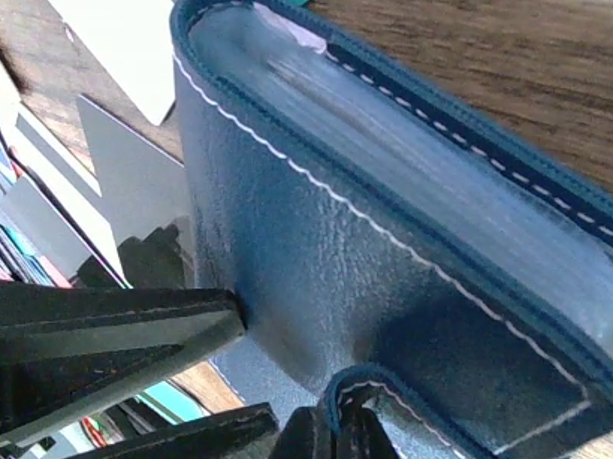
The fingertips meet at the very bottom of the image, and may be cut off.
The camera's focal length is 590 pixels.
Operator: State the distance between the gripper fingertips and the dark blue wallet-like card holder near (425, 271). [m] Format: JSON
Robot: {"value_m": 0.041}
